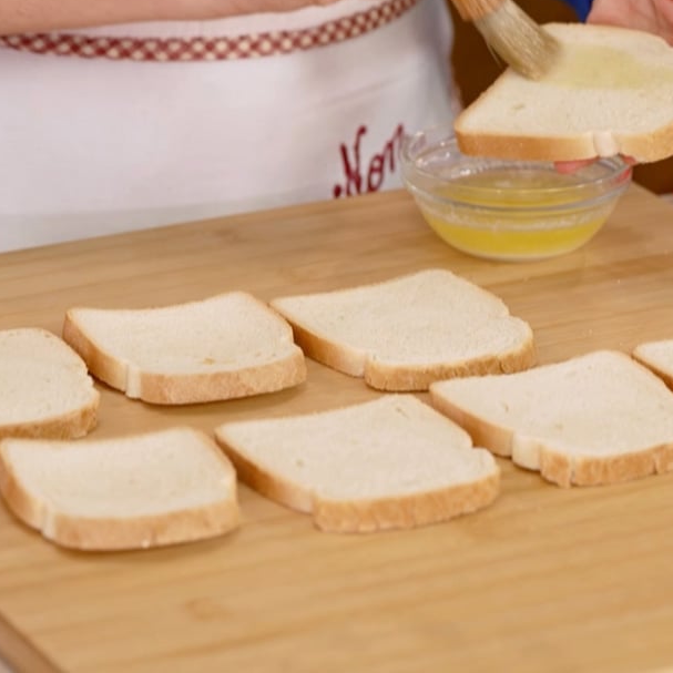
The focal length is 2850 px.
**Please, the length of the small clear glass bowl near (508, 199) (metres)? Tell me briefly.**
0.10 m.

**Need the closer of the small clear glass bowl near (508, 199) and the slice of white bread near (578, 419) to the camera. Tell me briefly.**
Should be the slice of white bread.

**Estimate the distance that separates the small clear glass bowl near (508, 199) and the melted butter near (519, 218). Answer in metres. Tell me briefly.**
About 0.02 m.

